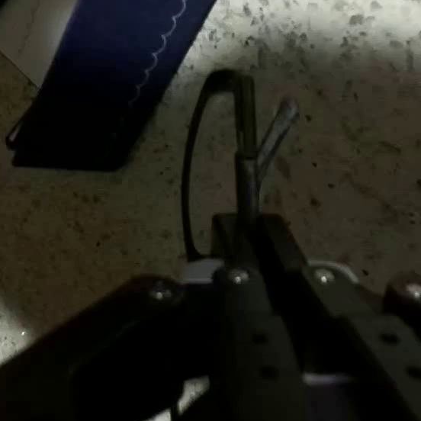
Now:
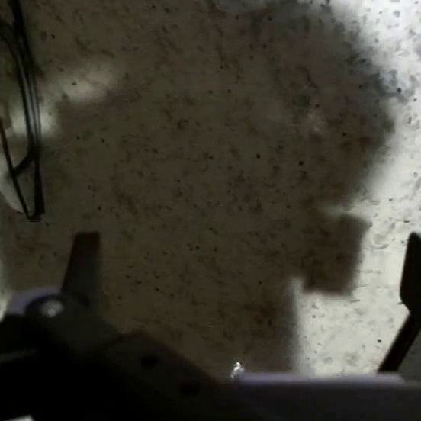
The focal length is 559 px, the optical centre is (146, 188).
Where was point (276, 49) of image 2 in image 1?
out of view
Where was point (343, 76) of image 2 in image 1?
out of view
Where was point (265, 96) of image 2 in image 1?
out of view
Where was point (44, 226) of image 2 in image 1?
hidden
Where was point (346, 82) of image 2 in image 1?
out of view
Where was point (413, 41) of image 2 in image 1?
out of view
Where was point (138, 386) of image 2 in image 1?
on the gripper
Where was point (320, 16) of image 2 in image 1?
out of view
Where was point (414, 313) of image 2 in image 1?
on the gripper
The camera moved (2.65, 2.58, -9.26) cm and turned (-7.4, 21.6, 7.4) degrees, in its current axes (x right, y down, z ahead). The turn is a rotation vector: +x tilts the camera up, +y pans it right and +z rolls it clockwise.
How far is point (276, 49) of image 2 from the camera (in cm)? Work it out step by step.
Same point in image 1: out of view, so can't triangulate
Estimated depth ~ 28.5 cm
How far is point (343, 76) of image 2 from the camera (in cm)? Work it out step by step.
Same point in image 1: out of view, so can't triangulate
Estimated depth ~ 28.2 cm
